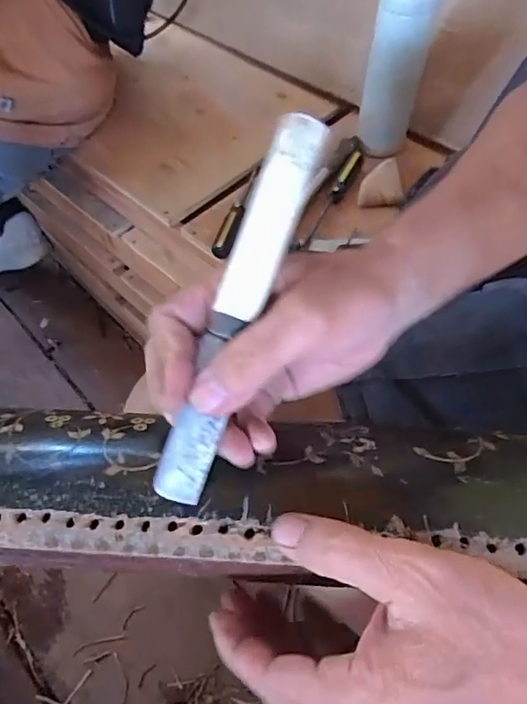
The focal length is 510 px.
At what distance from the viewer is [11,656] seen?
617 mm

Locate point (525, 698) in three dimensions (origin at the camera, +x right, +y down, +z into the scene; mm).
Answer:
(96, 128, 189)

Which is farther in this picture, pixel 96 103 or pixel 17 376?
pixel 17 376

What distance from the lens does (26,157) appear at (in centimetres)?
70.0

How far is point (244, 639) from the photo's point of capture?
0.236m

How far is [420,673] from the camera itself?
19.5 cm

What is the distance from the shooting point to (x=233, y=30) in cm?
82.6

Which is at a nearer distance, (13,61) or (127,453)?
(127,453)

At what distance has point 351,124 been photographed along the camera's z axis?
0.746 meters

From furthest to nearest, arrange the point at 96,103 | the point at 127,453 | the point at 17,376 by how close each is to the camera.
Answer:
the point at 17,376 > the point at 96,103 > the point at 127,453

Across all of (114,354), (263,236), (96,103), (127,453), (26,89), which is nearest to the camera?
(263,236)

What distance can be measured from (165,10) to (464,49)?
515mm

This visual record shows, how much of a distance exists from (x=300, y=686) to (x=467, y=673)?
67mm

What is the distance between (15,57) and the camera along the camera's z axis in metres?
0.628

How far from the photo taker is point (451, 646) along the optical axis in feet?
0.640

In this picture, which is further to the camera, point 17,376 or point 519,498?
point 17,376

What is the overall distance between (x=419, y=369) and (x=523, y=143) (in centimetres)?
15.8

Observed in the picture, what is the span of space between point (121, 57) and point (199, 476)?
2.676ft

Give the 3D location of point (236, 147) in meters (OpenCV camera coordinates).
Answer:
(-0.041, -0.292, 0.734)

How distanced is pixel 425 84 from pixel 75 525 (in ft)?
2.159

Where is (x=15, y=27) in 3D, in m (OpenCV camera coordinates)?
(-0.305, -0.396, 0.614)

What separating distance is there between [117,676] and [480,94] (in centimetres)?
84.6

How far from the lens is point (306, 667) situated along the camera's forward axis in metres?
0.218
